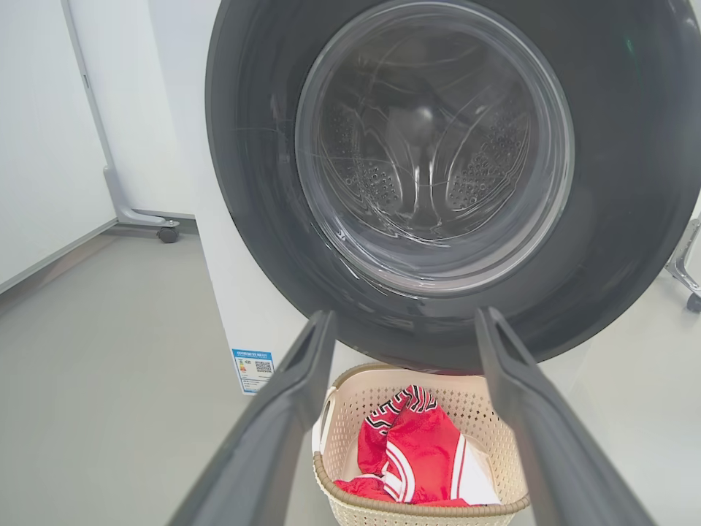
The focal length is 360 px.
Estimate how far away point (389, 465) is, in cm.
44.8
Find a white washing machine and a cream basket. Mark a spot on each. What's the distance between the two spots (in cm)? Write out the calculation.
White washing machine: pixel (444, 147), depth ≈ 38.4 cm
Cream basket: pixel (369, 384), depth ≈ 50.7 cm
Gap in the image plane ≈ 30.6 cm
Depth gap = 50.7 - 38.4 = 12.3 cm
Straight-line distance = √(gap in the image plane² + depth gap²) = √(30.6² + 12.3²) = 33.0 cm
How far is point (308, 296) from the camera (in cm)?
41.0
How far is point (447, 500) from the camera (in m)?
0.428
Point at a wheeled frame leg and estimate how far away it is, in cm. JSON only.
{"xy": [700, 298], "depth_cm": 89.9}
